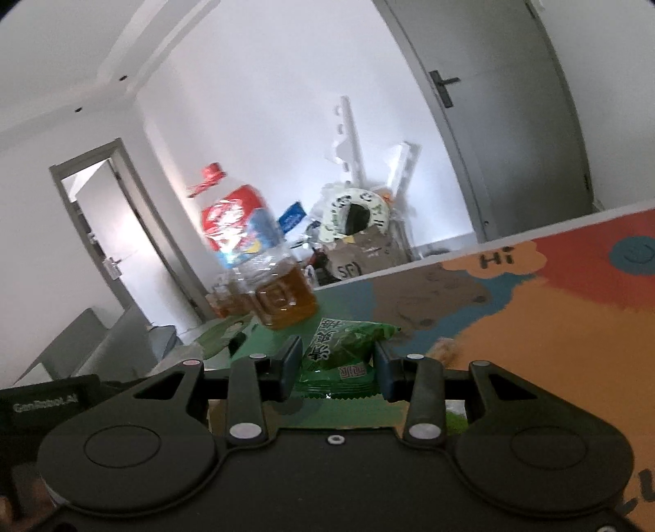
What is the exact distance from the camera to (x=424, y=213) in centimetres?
183.5

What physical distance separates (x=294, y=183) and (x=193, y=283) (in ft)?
4.653

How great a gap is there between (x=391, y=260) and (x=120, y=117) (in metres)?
2.747

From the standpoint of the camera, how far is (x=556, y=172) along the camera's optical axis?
1378 millimetres

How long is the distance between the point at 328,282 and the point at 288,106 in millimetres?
1204

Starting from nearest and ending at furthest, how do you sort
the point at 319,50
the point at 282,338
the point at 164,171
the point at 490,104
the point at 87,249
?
the point at 282,338
the point at 490,104
the point at 319,50
the point at 87,249
the point at 164,171

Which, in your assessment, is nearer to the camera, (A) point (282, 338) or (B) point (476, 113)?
(A) point (282, 338)

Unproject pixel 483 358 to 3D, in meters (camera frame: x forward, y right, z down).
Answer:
(0.268, 0.145, 0.087)

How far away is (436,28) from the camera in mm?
1202

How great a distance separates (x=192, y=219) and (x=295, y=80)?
5.209ft

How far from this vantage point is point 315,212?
171.0 centimetres

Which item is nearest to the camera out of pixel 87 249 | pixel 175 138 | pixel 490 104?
pixel 490 104

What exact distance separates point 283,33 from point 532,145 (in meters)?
1.637

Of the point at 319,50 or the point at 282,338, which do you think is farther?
the point at 319,50

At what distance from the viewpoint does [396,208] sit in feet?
6.084

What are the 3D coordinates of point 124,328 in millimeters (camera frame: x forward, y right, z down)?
(514, -439, 119)

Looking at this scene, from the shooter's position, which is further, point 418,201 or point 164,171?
point 164,171

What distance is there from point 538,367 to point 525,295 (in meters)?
0.109

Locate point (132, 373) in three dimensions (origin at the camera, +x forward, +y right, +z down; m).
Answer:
(0.500, -0.420, 0.210)

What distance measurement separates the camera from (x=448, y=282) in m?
0.407

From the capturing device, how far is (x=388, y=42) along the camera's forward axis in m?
1.338

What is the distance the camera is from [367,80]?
150.3 cm

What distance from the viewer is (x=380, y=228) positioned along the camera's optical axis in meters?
1.654
